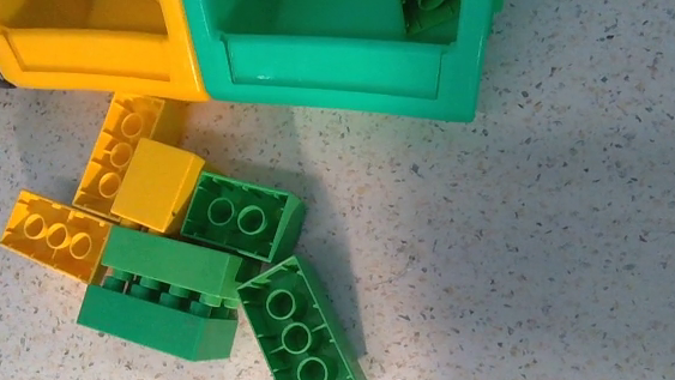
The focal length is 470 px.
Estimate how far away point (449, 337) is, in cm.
20.3
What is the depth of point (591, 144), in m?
0.201
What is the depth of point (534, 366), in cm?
19.3
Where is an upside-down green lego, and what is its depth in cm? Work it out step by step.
Location: (300, 338)
Opposite edges: (264, 353), (337, 319)
Size in the image = sqrt((337 - 264)^2 + (353 - 319)^2) = 81 px
Real size: about 3.5 cm
Depth = focal length * real size / size in the image = 470 * 3.5 / 81 = 20.3 cm
